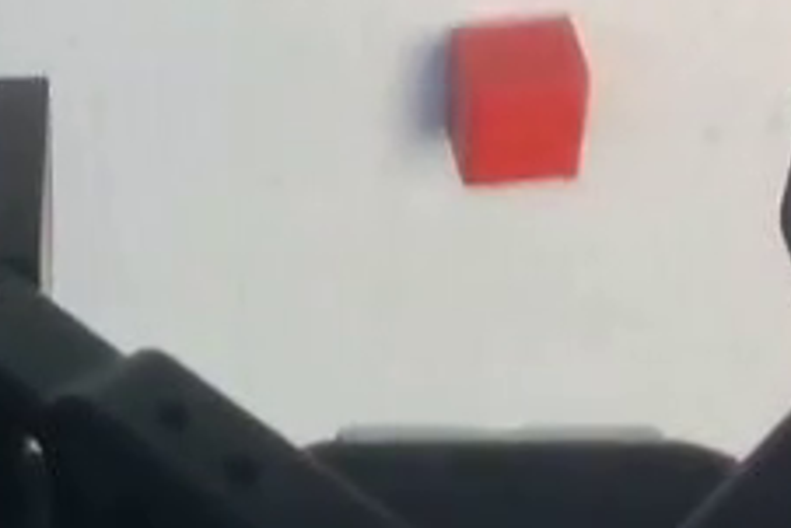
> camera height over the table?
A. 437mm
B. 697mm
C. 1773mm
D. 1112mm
A
